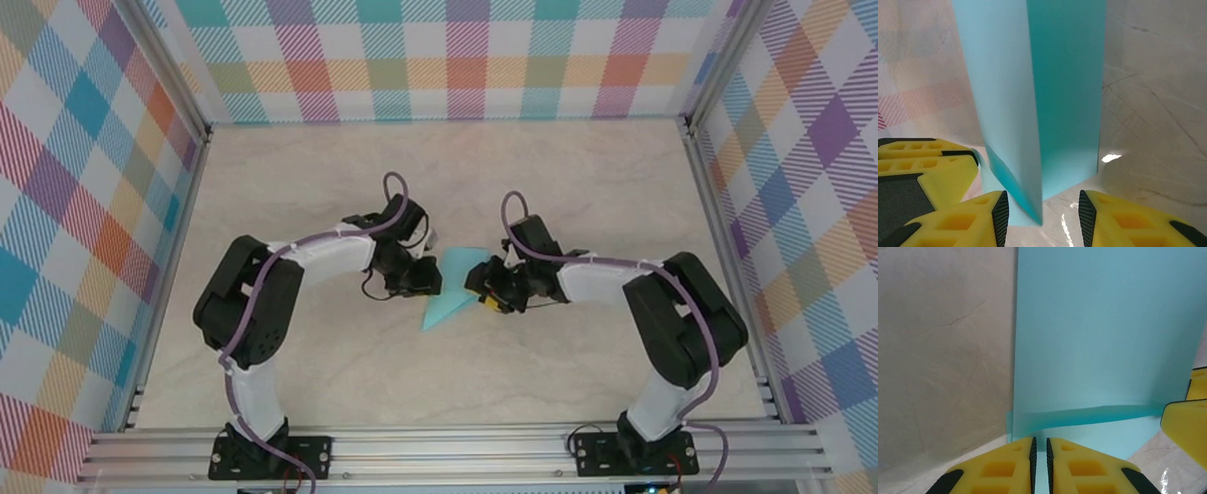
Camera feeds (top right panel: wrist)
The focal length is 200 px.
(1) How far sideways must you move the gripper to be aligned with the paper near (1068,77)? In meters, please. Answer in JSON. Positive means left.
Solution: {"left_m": -0.009}
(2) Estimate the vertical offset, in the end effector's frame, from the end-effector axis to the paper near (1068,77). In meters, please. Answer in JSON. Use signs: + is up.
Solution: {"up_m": 0.055}
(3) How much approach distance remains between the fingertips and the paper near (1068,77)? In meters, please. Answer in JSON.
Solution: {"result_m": 0.009}
